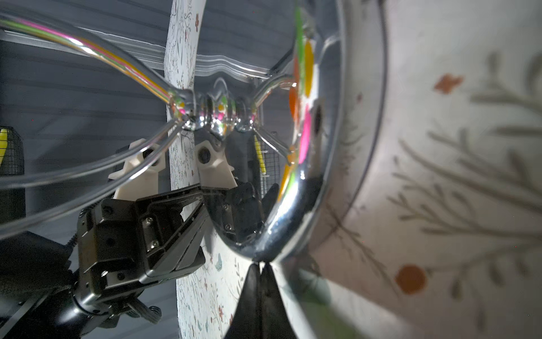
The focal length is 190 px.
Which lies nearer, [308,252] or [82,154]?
[308,252]

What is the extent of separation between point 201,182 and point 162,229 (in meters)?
0.056

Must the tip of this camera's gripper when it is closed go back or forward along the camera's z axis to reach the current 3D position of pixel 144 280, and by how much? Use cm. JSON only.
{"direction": "forward", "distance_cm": 5.6}

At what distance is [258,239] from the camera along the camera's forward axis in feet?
0.334

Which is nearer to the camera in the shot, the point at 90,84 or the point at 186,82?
the point at 186,82

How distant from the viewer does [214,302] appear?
21.0 centimetres

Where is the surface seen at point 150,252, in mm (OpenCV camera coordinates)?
(-88, 66, 152)

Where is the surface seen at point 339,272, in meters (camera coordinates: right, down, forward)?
(0.028, 0.035, 0.067)

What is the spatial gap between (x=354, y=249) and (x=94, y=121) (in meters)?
0.660

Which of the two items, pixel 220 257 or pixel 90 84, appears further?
pixel 90 84

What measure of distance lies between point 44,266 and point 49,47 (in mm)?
570

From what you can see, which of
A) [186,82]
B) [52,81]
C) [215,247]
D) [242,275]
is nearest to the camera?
[242,275]

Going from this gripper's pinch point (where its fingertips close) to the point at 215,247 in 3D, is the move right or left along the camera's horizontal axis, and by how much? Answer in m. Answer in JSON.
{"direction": "left", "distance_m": 0.047}

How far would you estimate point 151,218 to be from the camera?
16.9cm

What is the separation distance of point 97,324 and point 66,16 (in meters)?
0.605

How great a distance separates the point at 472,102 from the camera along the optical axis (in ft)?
0.125

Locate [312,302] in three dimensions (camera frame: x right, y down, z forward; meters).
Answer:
(0.022, 0.054, 0.079)

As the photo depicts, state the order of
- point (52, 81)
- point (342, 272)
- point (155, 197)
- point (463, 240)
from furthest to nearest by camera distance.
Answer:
1. point (52, 81)
2. point (155, 197)
3. point (342, 272)
4. point (463, 240)

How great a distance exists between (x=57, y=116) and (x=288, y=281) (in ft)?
2.157

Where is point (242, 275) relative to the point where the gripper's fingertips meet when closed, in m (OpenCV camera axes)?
(-0.012, 0.026, 0.046)

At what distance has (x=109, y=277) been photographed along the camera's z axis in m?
0.140

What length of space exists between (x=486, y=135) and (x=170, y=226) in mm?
193

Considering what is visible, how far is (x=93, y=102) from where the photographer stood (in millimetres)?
505

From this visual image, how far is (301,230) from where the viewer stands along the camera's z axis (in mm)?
84

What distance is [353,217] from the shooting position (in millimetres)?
62

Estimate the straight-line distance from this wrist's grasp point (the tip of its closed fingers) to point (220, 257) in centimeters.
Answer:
10.5

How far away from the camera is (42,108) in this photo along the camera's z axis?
0.455m
